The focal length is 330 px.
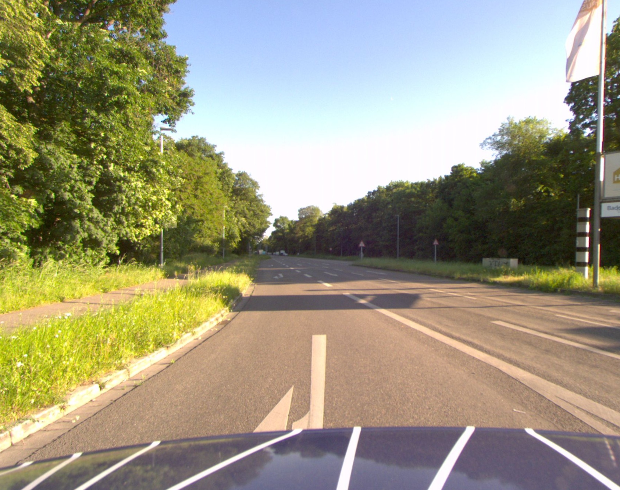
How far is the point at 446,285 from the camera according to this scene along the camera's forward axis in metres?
14.9

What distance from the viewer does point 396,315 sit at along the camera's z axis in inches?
329

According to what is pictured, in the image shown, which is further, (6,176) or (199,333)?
(6,176)

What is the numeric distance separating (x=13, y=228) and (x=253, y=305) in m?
7.94

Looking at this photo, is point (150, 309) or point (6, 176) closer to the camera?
point (150, 309)

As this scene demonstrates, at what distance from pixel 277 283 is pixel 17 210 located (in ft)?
34.1

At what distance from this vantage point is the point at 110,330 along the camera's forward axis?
5.81m

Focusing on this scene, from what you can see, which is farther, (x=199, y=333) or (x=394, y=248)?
(x=394, y=248)

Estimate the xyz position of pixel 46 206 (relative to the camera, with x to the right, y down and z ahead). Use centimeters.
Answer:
(-972, -139, 1438)

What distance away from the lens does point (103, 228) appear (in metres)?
15.1

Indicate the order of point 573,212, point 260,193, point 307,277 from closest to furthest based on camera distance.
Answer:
point 307,277, point 573,212, point 260,193

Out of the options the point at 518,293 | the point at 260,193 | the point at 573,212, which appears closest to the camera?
the point at 518,293

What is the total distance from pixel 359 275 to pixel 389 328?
1521cm

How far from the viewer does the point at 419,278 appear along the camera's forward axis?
1913 cm

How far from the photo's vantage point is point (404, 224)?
60.5 m

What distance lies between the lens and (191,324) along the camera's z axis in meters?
7.08

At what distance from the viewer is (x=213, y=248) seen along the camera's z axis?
4517cm

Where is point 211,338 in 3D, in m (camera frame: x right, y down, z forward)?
(-1.95, 1.95, 7.22)

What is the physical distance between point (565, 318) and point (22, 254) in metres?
15.8

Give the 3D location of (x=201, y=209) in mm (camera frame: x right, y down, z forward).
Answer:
(-13472, -4511, 46317)

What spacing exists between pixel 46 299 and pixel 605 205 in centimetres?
1725

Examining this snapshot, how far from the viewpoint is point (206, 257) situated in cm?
3957

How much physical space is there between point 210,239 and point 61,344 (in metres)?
49.4
